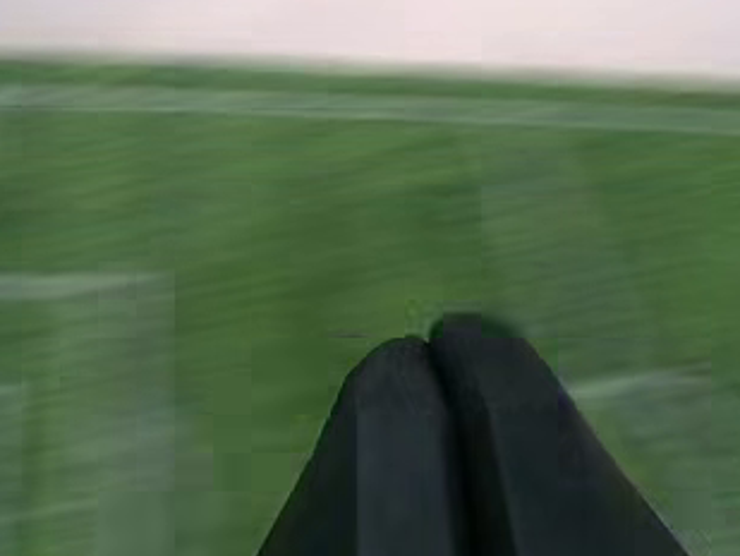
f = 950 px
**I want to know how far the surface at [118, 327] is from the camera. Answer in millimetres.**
About 147 mm.

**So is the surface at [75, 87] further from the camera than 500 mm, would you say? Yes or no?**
No.

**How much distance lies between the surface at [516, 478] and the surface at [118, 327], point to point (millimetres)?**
About 94 mm.

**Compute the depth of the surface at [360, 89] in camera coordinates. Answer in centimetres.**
About 19.9 cm.

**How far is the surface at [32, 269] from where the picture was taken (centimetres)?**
About 15.4 cm.

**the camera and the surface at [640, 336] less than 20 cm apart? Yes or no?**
Yes.

